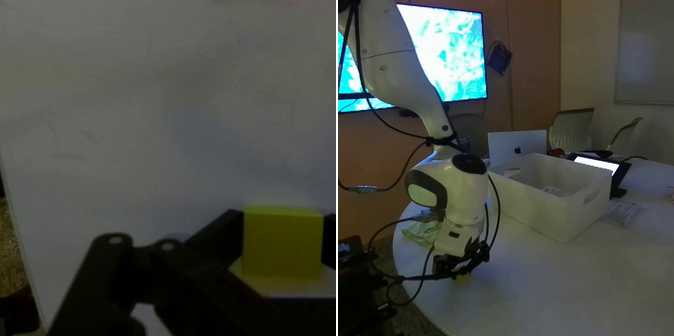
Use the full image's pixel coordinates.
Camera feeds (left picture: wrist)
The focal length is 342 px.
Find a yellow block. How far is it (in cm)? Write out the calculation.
Position in the image: (283, 245)
Endpoints: (243, 243), (322, 247)
Apparent size = √((322 − 243)² + (247 − 243)²) = 79 px
Actual size ≈ 3.3 cm
Depth = focal length × actual size ÷ apparent size = 342 × 3.3 ÷ 79 = 14.3 cm
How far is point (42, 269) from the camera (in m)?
0.163
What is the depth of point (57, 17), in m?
0.155
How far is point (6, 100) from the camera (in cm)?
15.9
